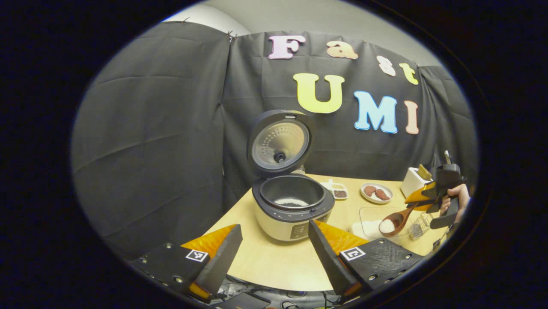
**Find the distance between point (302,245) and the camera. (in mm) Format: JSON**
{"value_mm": 374}

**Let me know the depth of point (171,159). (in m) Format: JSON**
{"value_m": 0.623}

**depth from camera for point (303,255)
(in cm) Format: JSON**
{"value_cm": 32.8}

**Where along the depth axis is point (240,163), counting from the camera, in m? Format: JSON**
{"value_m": 1.063}

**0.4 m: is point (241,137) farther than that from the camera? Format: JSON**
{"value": true}

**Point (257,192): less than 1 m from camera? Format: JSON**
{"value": true}

